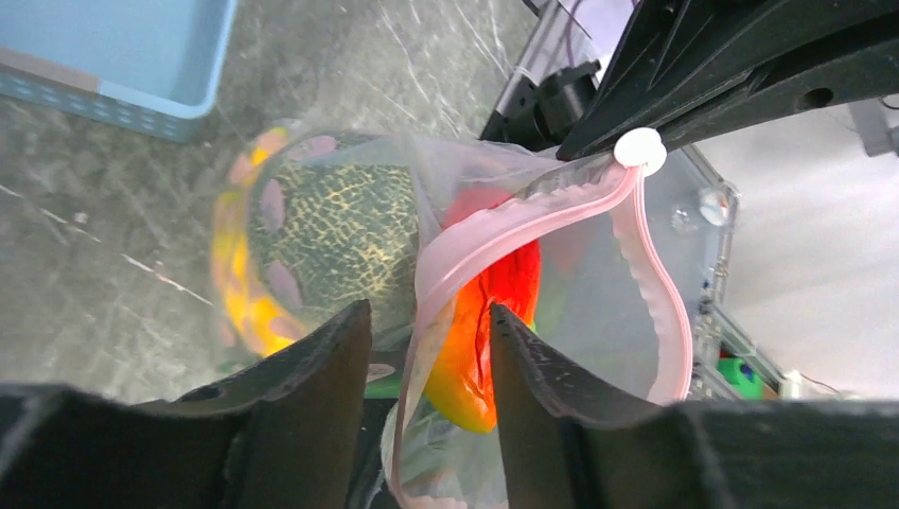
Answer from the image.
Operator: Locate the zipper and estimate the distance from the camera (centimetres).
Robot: column 530, row 207, 13.8 centimetres
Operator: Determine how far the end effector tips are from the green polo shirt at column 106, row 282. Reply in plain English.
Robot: I can't spot any green polo shirt.
